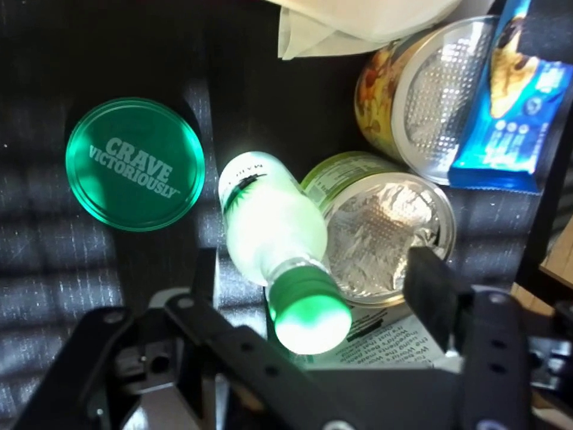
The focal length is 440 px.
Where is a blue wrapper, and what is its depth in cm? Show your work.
Pixel: (524, 82)
Endpoints: (477, 89), (556, 113)
Apparent span = √((556 - 477)² + (113 - 89)²) = 83 px
True span ≈ 4.3 cm
Depth = focal length × true span / apparent span = 440 × 4.3 / 83 = 22.8 cm
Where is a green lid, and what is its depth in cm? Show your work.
Pixel: (134, 160)
Endpoints: (65, 164), (204, 164)
Apparent span = 204 - 65 = 139 px
True span ≈ 8.7 cm
Depth = focal length × true span / apparent span = 440 × 8.7 / 139 = 27.5 cm
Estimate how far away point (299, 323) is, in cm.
13.8
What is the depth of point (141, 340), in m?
0.11
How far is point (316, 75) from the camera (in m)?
0.28
